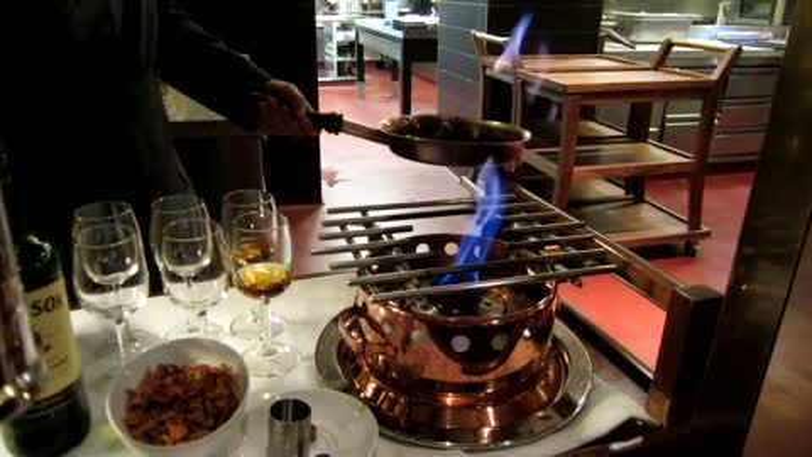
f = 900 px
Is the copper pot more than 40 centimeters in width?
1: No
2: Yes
1: No
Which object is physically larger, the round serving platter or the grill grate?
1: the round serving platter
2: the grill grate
2: the grill grate
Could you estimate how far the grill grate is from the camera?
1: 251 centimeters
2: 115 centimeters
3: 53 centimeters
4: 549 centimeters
2: 115 centimeters
